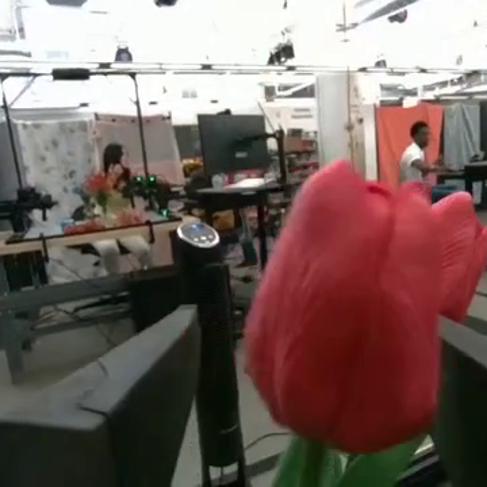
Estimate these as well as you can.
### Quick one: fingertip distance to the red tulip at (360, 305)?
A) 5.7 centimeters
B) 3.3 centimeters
B

